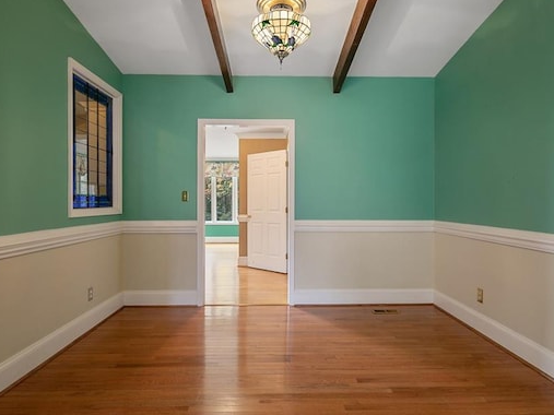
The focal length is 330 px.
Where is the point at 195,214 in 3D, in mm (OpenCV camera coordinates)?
(-905, 79, 3619)

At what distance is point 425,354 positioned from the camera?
2411mm

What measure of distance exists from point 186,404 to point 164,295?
1918 millimetres

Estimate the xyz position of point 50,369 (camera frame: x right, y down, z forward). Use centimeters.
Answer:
(-154, 111, 224)

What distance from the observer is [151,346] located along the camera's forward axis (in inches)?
102

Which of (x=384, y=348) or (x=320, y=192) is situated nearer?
(x=384, y=348)

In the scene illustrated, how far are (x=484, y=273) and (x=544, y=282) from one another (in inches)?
24.4

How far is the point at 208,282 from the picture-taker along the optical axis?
4665mm

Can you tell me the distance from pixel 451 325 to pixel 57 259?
11.1 ft

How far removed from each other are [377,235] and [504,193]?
1.33m

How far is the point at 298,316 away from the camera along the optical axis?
3265mm

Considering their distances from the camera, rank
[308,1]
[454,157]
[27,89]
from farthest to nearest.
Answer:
[454,157]
[308,1]
[27,89]

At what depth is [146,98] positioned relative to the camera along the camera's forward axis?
11.7 feet

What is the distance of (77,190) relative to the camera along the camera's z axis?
2.83 metres

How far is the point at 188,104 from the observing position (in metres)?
3.59

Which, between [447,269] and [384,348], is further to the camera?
[447,269]

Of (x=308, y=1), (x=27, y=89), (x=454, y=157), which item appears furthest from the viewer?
(x=454, y=157)

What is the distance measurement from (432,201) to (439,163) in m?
0.43

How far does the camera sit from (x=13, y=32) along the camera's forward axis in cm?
207

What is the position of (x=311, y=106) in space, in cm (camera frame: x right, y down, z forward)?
(39, -112, 360)

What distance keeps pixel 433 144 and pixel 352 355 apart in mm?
2487

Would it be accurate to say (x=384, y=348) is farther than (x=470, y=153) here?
No

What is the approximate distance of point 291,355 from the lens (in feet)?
7.88
